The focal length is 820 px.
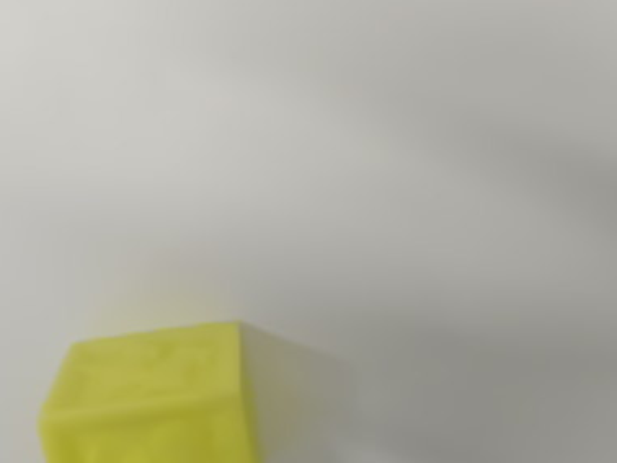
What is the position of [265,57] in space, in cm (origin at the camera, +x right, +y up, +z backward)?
(-1.3, 5.0, -24.3)

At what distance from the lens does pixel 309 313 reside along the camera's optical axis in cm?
26.1

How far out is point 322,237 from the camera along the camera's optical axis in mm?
256

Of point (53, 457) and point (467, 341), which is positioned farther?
point (467, 341)

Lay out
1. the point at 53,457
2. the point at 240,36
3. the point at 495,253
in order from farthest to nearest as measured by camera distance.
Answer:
the point at 495,253, the point at 240,36, the point at 53,457

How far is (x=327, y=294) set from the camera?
26.0 cm

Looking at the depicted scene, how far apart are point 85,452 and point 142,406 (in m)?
0.020

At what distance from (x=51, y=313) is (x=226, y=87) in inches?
3.49

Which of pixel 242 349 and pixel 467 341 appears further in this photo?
pixel 467 341

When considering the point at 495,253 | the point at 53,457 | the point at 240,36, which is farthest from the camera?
the point at 495,253

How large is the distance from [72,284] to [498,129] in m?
0.138

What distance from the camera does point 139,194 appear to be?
248mm

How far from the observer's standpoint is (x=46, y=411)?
21.4 centimetres

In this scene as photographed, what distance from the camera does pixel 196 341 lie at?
0.247 meters

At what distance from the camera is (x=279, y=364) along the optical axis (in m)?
0.264

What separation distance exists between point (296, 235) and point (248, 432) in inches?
2.52

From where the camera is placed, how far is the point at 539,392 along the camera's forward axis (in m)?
0.275

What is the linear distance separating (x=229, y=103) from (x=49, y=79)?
2.07 inches

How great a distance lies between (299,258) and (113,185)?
61 mm

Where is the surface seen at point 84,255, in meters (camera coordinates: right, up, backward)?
(-0.069, -0.007, -0.250)

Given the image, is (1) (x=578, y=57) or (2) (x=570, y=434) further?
(2) (x=570, y=434)

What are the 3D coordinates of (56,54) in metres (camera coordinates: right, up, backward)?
(-0.073, 0.051, -0.237)

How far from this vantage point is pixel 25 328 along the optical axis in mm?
253
